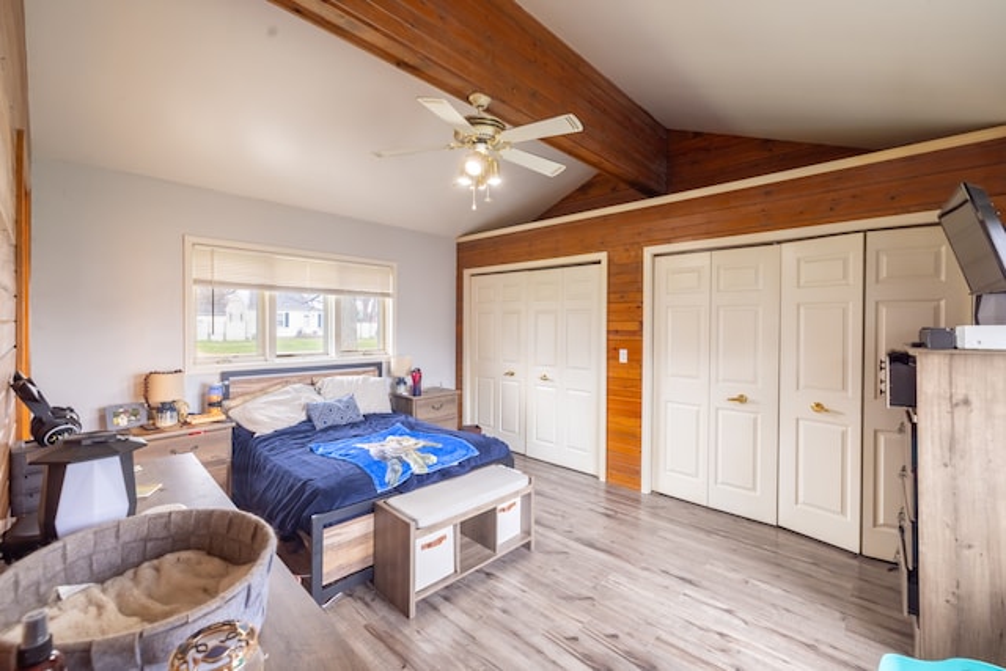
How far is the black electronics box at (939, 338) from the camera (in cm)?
183.6
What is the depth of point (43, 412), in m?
1.345
